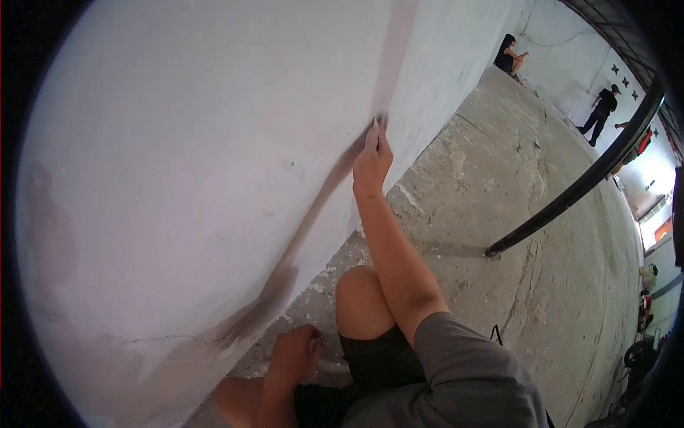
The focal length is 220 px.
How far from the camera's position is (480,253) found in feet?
3.038

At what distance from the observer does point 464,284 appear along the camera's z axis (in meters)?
0.845

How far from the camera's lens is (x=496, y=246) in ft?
2.787

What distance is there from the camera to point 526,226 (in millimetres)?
687

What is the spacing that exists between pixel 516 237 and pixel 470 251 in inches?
10.45

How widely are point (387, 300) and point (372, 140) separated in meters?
0.285

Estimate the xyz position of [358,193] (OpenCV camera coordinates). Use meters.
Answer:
(0.009, -0.041, 0.382)

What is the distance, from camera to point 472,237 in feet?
3.175

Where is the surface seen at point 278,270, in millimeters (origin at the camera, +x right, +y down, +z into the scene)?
(-157, 112, 436)

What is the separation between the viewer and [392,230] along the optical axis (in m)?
0.364

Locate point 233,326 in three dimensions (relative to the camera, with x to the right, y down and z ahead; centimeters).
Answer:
(-26.2, 24.0, 38.6)

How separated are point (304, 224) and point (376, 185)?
157 millimetres

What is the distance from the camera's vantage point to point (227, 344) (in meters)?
0.399

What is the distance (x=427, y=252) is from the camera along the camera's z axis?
2.990 feet

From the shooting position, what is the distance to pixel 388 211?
370 millimetres
